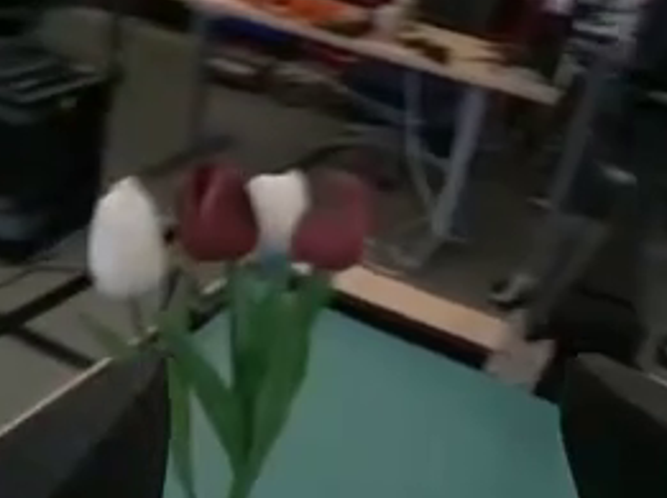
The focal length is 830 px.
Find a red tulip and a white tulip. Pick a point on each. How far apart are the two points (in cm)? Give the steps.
Red tulip: pixel (215, 203), depth ≈ 36.0 cm
White tulip: pixel (123, 233), depth ≈ 33.6 cm
Difference across the image ≈ 3.8 cm
Depth difference = 36.0 - 33.6 = 2.4 cm
Distance = sqrt(difference across the image^2 + depth difference^2) = sqrt(3.8^2 + 2.4^2) = 4.5 cm
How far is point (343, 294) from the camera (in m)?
0.969
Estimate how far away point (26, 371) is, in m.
2.121
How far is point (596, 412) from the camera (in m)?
0.095
